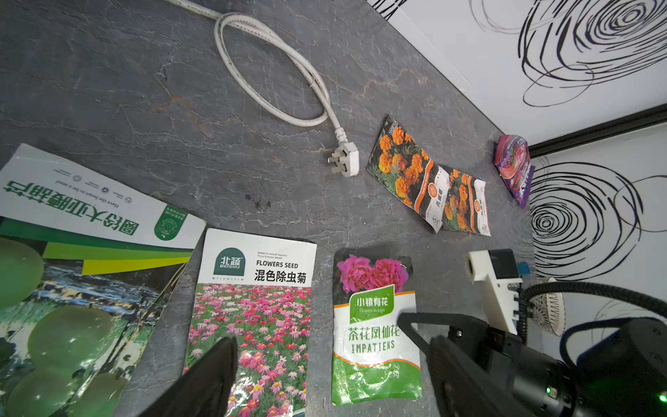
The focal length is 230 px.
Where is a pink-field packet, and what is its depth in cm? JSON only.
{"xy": [253, 294], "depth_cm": 21.5}
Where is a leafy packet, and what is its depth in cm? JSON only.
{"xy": [376, 355], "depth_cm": 26.4}
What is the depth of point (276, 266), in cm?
23.2
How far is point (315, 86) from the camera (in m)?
0.280
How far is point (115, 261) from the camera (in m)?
0.164
